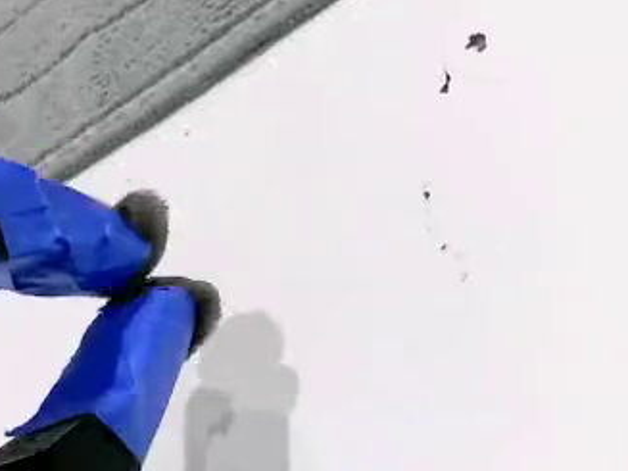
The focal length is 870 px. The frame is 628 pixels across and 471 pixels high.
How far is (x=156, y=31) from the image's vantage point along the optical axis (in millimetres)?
207

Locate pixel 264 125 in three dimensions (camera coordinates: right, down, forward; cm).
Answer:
(-1.0, -2.3, 18.0)

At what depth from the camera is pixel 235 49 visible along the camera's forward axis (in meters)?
0.19

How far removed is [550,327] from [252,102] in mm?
82

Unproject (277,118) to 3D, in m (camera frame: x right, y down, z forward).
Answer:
(-0.008, -0.024, 0.179)

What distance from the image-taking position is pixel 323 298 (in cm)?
15.8

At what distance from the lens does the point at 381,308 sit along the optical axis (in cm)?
15.1

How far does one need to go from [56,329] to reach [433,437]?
98 mm

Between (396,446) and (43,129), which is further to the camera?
(43,129)

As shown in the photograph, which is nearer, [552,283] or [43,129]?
[552,283]

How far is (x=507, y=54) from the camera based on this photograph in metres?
0.15

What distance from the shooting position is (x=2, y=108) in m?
0.24

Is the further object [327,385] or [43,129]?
[43,129]

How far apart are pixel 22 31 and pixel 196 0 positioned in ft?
0.23

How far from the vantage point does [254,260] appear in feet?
0.56

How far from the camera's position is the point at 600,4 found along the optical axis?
5.66 inches

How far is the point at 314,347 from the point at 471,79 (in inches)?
2.16

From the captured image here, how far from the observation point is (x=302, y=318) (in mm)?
160

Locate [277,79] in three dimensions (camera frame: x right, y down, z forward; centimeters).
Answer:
(-0.8, -3.3, 18.2)

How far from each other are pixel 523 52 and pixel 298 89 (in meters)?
0.05
